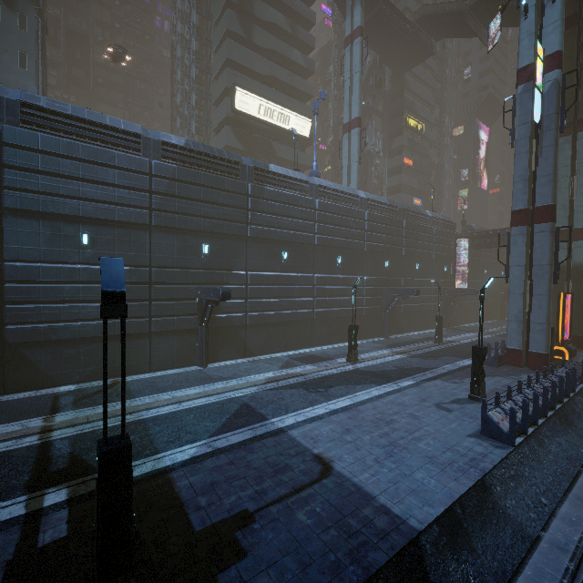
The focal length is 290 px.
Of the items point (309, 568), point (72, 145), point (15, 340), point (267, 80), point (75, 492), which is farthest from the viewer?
point (267, 80)

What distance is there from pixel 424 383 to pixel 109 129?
70.2ft

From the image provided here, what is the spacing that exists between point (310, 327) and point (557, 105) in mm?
20953

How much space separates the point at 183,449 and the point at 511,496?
31.6ft

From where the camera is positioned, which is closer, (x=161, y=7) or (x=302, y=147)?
(x=302, y=147)

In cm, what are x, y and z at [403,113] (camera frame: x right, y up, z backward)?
(1767, 2820, -4616)

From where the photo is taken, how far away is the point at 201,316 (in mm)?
17312

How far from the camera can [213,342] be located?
1878cm

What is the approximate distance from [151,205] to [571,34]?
36.7 m

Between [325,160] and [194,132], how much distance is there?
25626mm

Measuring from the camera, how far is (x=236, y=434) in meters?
10.0

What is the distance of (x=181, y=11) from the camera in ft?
130

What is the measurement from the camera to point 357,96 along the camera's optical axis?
29.6 m

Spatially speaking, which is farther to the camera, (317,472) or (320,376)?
(320,376)

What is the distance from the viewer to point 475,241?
37.3 meters

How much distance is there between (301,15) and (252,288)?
123 feet

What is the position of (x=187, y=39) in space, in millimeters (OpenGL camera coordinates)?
(-12311, 29729, -34406)

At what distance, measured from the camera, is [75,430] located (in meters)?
10.1

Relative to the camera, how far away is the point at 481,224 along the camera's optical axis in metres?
66.8

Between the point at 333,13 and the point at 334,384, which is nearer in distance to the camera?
the point at 334,384

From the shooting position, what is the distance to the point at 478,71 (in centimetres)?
6156

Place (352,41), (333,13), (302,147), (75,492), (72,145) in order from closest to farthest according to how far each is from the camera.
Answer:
1. (75,492)
2. (72,145)
3. (352,41)
4. (302,147)
5. (333,13)

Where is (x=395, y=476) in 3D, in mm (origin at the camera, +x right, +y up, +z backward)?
(2850, -5065, -7965)
